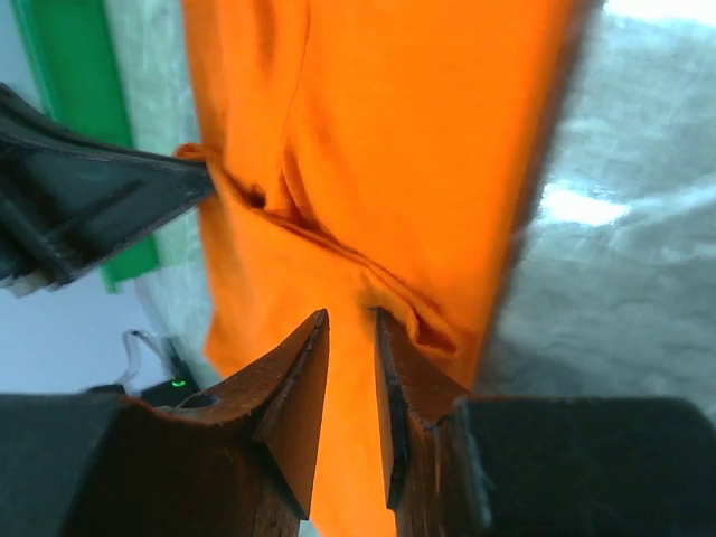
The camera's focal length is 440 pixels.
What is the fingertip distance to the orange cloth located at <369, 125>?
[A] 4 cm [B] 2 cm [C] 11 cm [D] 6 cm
D
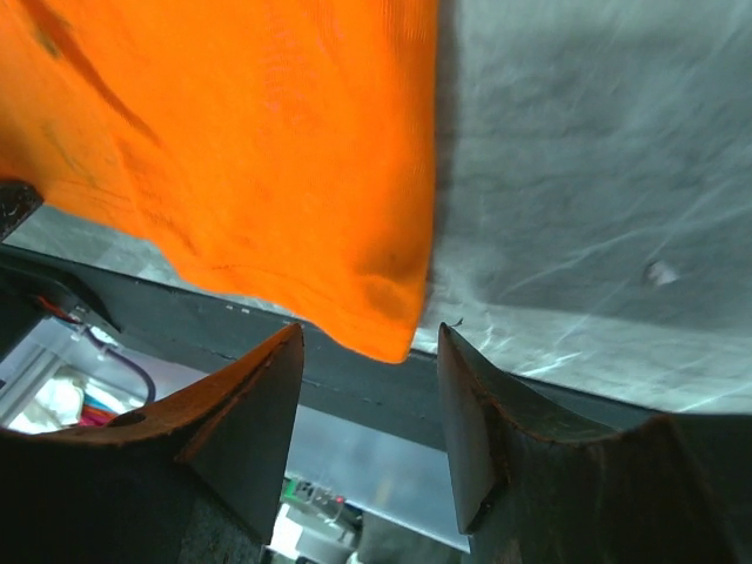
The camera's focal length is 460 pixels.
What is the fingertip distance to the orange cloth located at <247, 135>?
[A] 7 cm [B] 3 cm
A
